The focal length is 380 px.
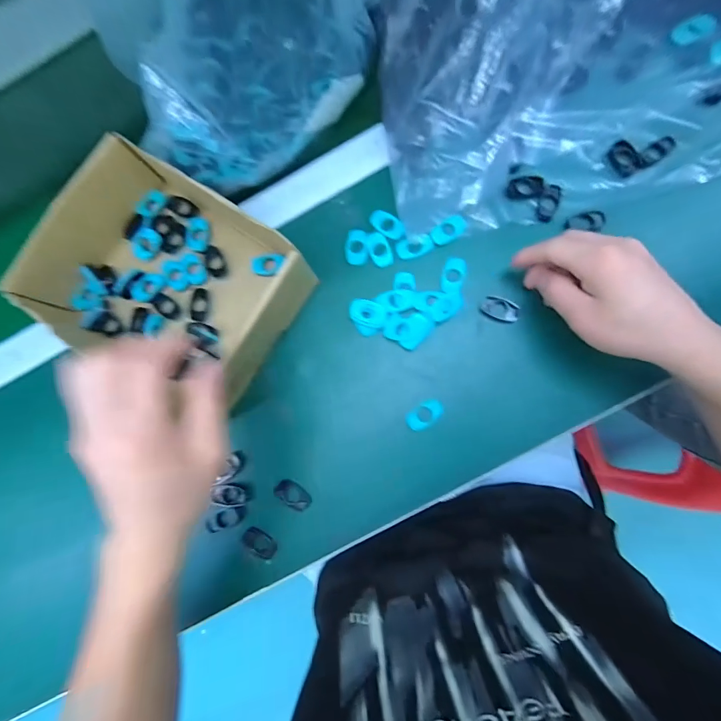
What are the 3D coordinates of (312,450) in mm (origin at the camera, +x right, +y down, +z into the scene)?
(-52, 97, 410)

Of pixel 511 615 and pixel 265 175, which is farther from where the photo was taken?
pixel 265 175

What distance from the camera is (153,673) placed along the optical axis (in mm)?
254

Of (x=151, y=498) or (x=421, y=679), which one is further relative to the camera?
(x=421, y=679)

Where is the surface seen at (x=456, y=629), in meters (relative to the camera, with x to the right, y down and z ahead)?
(0.074, 0.208, 0.293)

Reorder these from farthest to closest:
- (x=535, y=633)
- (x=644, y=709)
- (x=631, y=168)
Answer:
1. (x=631, y=168)
2. (x=535, y=633)
3. (x=644, y=709)

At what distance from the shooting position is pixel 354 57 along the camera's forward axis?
1.162ft

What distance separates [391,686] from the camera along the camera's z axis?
0.281 metres

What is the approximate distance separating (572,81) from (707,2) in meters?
0.115

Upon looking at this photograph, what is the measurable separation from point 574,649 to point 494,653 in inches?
2.07

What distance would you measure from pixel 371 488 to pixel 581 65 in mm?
464

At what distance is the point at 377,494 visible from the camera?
43.4cm

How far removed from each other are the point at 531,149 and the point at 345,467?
1.203 ft

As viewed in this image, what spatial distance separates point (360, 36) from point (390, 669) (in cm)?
54.2

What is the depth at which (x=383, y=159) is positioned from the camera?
36.4 centimetres

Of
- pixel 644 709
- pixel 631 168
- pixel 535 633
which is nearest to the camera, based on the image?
pixel 644 709

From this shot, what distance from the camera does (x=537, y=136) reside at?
1.131 feet

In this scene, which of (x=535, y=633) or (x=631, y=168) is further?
(x=631, y=168)

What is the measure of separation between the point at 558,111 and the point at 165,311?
412mm

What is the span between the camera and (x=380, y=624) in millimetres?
329

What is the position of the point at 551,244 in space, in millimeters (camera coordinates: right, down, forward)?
(141, -85, 279)

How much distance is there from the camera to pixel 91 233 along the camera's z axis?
363mm

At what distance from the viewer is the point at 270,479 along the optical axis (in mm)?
395
